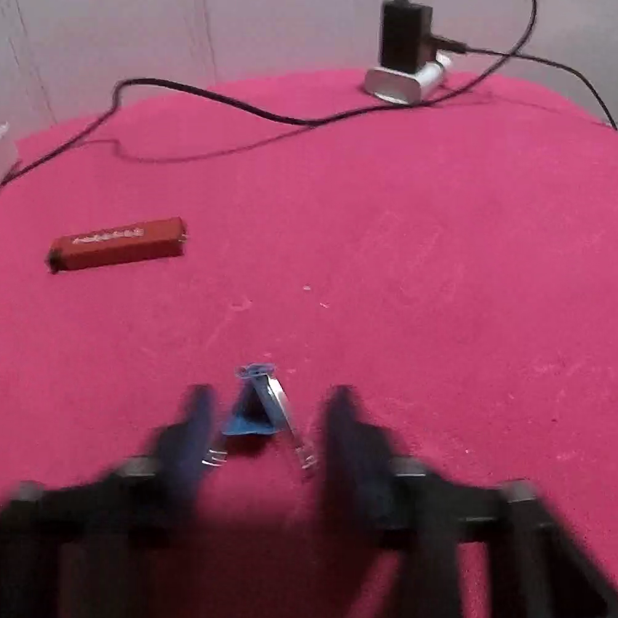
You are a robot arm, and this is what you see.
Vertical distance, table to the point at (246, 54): 29 millimetres
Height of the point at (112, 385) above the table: 0 millimetres
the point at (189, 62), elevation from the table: 32 millimetres
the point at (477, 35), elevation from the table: 54 millimetres
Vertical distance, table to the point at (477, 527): 41 millimetres
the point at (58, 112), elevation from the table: 17 millimetres
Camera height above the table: 125 millimetres
